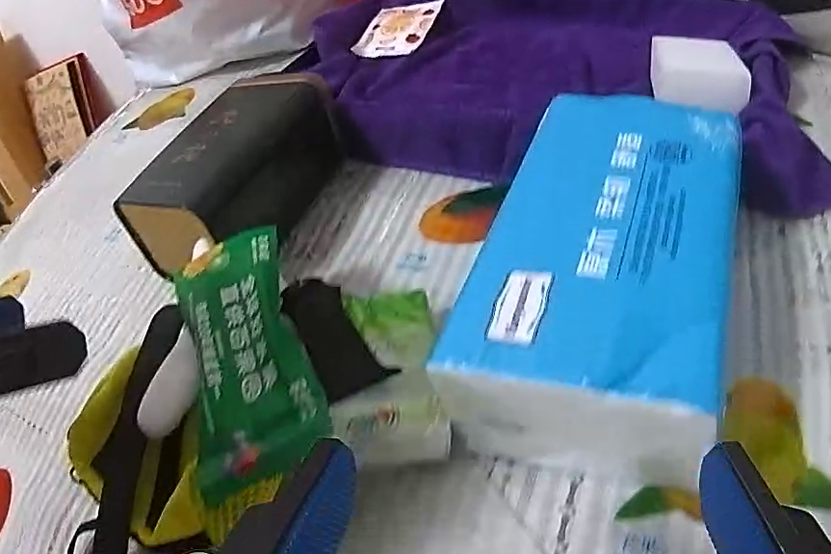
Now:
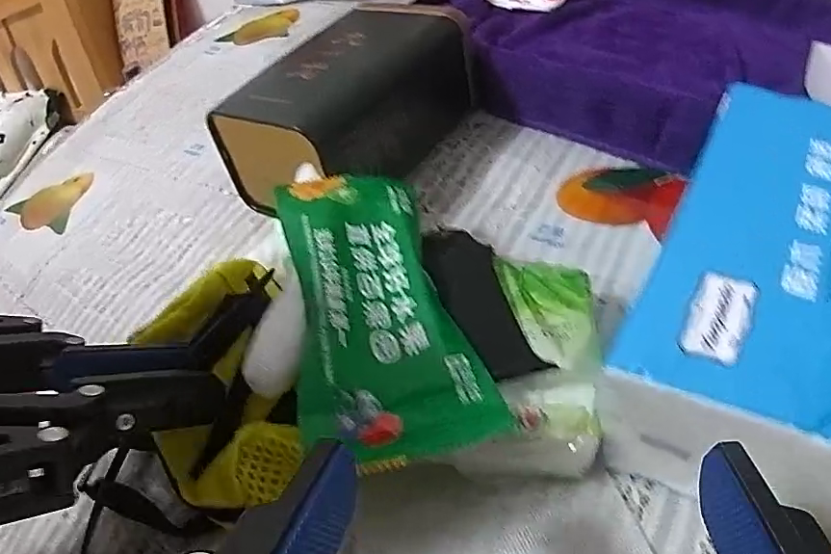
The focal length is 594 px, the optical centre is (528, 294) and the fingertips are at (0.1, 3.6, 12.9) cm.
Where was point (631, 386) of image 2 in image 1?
[452, 377]
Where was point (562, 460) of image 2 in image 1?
[422, 448]
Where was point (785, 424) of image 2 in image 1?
[580, 387]
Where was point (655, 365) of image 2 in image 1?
[467, 356]
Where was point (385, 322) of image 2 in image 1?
[252, 365]
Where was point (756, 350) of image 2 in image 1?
[550, 329]
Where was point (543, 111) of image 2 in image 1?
[402, 152]
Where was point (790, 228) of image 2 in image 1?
[590, 219]
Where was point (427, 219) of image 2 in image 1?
[310, 266]
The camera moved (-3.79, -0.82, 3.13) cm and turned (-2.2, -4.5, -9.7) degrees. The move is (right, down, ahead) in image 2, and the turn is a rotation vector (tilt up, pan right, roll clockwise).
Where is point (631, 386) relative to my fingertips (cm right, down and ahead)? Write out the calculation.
Same point in image 1: (452, 377)
Lens distortion: small
Corrected for the turn = (452, 377) rotated by (2.2, 4.5, 9.7) degrees = (488, 344)
Disparity in x = 488 - 631 = -143 px
Pixels from centre = 488 - 528 = -40 px
Depth = (focal length * move right - pixels from centre * move ahead) / disparity = (594 * (-3.79) - (-40) * 3.13) / (-143) = (-2251.26 - (-125.2)) / (-143) = -2126.06 / (-143) = 14.9 cm
Right of the camera = (x - centre x) * depth / focal length = (631 - 528) * 14.9 / 594 = 2.6 cm
Down from the camera = (y - centre y) * depth / focal length = (386 - 294) * 14.9 / 594 = 2.3 cm
From the fingertips = (right, down, depth) - fingertips = (2.6, 2.3, 14.9) - (0.1, 3.6, 12.9) = (2.5, -1.3, 2.0) cm
If I closed now, would that point be between the fingertips? no
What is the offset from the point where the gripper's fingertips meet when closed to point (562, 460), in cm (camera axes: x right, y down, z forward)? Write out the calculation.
Same point in image 1: (422, 448)
Lens distortion: small
Corrected for the turn = (422, 448) rotated by (2.2, 4.5, 9.7) degrees = (448, 407)
Disparity in x = 448 - 562 = -114 px
Pixels from centre = 448 - 528 = -80 px
Depth = (focal length * move right - pixels from centre * move ahead) / disparity = (594 * (-3.79) - (-80) * 3.13) / (-114) = (-2251.26 - (-250.4)) / (-114) = -2000.86 / (-114) = 17.6 cm
Right of the camera = (x - centre x) * depth / focal length = (562 - 528) * 17.6 / 594 = 1.0 cm
Down from the camera = (y - centre y) * depth / focal length = (460 - 294) * 17.6 / 594 = 4.9 cm
From the fingertips = (right, down, depth) - fingertips = (1.0, 4.9, 17.6) - (0.1, 3.6, 12.9) = (0.9, 1.3, 4.7) cm
If I closed now, would that point be between the fingertips? no
